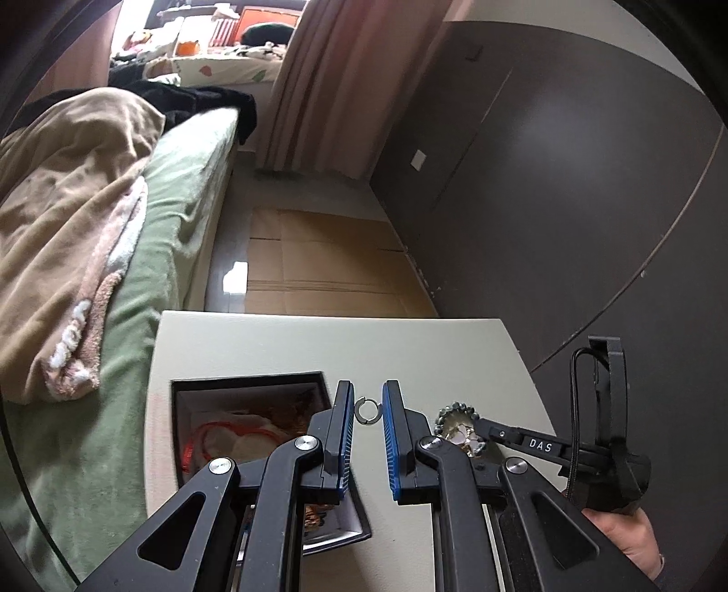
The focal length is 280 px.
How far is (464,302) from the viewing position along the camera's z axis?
3.005ft

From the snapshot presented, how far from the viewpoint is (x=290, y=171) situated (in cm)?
139.2

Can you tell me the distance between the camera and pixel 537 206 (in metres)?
0.633

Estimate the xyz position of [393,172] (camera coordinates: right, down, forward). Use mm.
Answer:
(142, -756, 1329)

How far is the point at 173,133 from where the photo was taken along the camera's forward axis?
0.480 meters

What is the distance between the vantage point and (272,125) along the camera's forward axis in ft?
3.500

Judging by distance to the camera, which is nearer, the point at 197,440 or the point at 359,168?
the point at 197,440

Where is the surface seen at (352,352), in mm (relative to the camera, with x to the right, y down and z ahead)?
(-13, 35, 272)

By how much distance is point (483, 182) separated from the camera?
806mm

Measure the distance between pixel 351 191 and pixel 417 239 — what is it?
55.4cm

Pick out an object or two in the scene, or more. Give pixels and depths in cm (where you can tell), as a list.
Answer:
- bed (173, 191): 34.7 cm
- dark wall (568, 181): 52.9 cm
- floor (234, 224): 98.7 cm
- open black jewelry box (255, 382): 16.7 cm
- bracelet (455, 407)
- small silver ring (366, 410)

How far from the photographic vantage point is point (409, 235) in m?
1.221

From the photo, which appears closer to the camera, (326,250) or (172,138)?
(172,138)

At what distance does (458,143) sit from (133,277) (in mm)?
1101

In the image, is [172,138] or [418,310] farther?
[418,310]

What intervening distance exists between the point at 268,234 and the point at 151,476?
39.64 inches

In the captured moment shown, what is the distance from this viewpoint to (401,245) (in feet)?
4.165

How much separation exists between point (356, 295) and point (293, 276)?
0.739 feet
